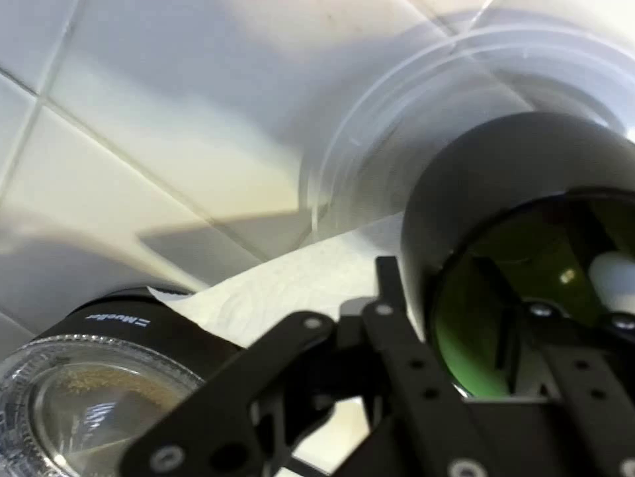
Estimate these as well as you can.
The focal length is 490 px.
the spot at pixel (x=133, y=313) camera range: 27.0cm
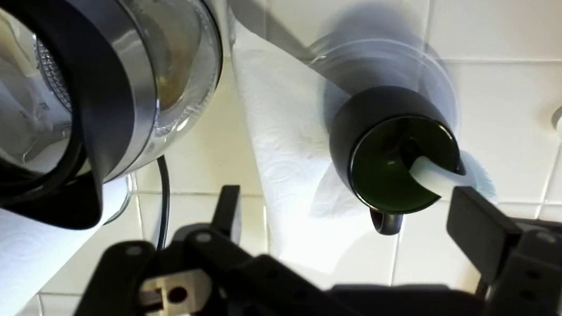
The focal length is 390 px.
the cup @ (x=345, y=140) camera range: 33.3cm
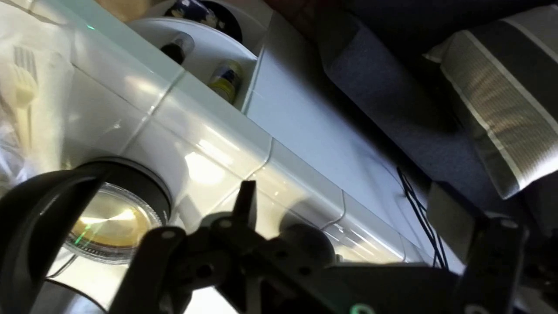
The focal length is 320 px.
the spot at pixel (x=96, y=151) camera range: 43.9cm
